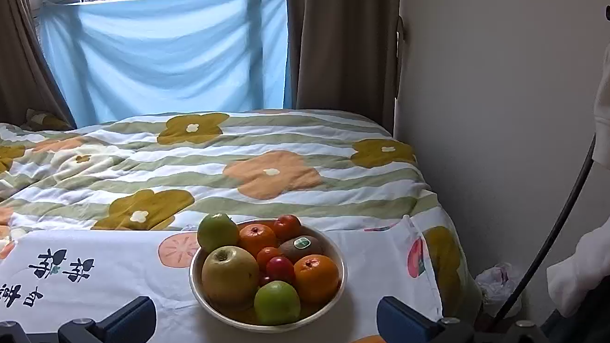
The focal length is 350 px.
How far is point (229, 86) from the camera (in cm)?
167.3
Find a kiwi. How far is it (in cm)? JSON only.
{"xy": [304, 245], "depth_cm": 45.4}
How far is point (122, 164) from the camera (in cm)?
116.1
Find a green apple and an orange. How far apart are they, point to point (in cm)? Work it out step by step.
Green apple: at (275, 302), depth ~ 37.5 cm
Orange: at (317, 273), depth ~ 40.1 cm
Gap in the image plane ~ 5.7 cm
Depth gap = 40.1 - 37.5 = 2.6 cm
Distance = sqrt(gap in the image plane**2 + depth gap**2) = sqrt(5.7**2 + 2.6**2) = 6.3 cm
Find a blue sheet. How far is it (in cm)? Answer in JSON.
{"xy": [213, 48], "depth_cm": 155.7}
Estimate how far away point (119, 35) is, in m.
1.465
